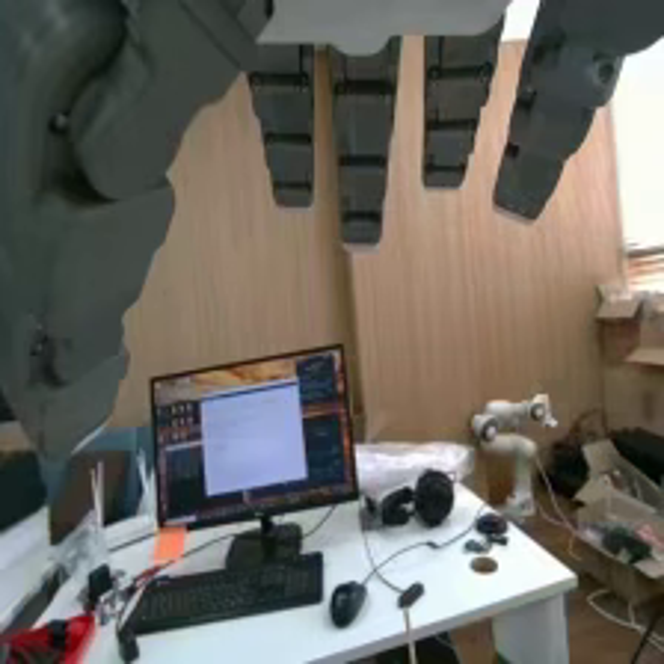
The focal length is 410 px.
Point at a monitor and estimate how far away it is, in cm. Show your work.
Pixel: (265, 440)
Opposite edges: (156, 461), (351, 443)
Size in the image = √((351 − 156)² + (461 − 443)²) = 196 px
True size ≈ 52.7 cm
Distance from the camera = focal length × true size / size in the image = 410 × 52.7 / 196 = 110.2 cm
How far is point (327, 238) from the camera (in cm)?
284.7
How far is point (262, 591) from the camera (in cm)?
91.2
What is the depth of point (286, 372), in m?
1.120
